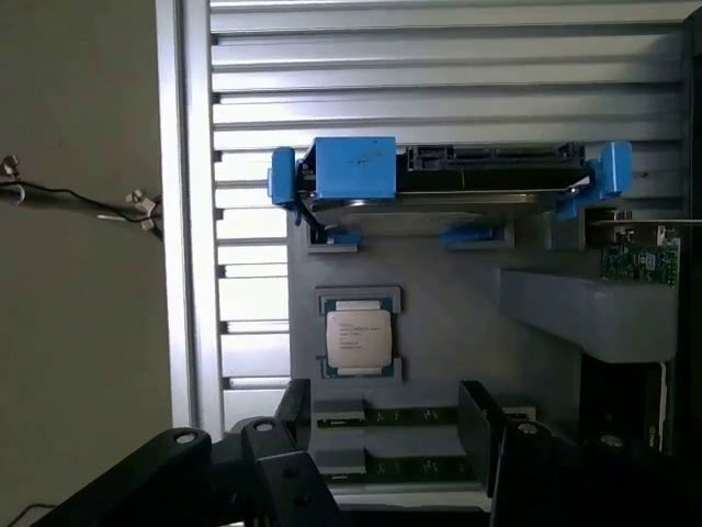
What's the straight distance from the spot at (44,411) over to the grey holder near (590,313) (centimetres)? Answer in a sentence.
The vector from the spot at (44,411) to the grey holder near (590,313) has a length of 136.2 centimetres.

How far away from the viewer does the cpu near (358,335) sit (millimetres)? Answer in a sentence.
The range from the camera to the cpu near (358,335) is 277 millimetres.

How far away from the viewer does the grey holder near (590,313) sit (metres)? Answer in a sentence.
In this image, the depth of the grey holder near (590,313) is roughly 0.162 metres.

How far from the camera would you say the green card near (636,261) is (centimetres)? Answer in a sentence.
The green card near (636,261) is at a depth of 23.6 centimetres.

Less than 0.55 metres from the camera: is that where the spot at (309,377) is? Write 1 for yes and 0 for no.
1

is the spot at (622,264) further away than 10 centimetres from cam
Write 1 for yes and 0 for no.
1

